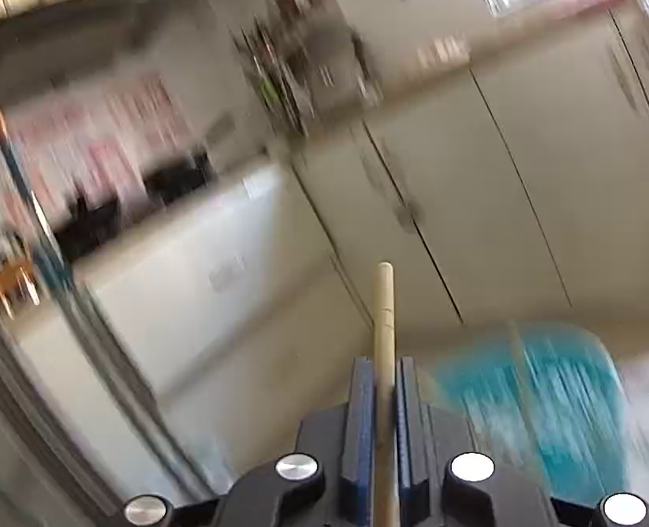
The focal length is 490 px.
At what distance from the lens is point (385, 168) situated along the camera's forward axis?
1.345m

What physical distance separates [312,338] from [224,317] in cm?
34.5

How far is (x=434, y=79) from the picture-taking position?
3.644ft

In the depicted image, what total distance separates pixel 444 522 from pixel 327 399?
154.3 centimetres

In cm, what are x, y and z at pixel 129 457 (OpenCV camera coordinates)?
(-49.0, 47.2, 106.0)

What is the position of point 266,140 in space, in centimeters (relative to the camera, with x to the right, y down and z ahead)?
(-26.9, -54.8, 212.2)

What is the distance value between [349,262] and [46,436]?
1.248 meters

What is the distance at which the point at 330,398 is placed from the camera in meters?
1.571

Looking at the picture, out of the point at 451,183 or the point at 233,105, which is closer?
the point at 451,183

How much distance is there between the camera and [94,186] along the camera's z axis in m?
1.684

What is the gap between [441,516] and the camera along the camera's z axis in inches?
2.84

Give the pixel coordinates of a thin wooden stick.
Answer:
[383,484]

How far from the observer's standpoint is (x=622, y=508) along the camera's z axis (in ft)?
0.199

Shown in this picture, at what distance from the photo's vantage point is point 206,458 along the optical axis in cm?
107.5

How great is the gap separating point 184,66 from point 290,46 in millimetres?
529

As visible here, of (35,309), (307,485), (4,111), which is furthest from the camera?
(4,111)

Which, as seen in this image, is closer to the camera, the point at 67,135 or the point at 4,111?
the point at 4,111

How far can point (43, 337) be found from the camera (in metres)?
0.978
